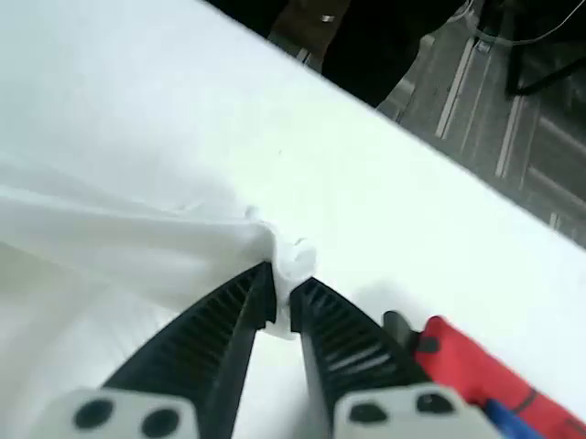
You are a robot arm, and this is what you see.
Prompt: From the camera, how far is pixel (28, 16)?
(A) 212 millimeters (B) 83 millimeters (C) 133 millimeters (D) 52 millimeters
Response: (A) 212 millimeters

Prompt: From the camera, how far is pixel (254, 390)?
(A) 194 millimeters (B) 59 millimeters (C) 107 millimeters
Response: (A) 194 millimeters

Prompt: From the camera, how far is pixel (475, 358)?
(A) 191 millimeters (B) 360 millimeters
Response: (A) 191 millimeters

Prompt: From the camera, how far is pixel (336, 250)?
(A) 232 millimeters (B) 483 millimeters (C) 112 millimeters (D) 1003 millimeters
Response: (A) 232 millimeters

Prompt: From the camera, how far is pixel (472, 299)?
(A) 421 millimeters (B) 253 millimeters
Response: (B) 253 millimeters

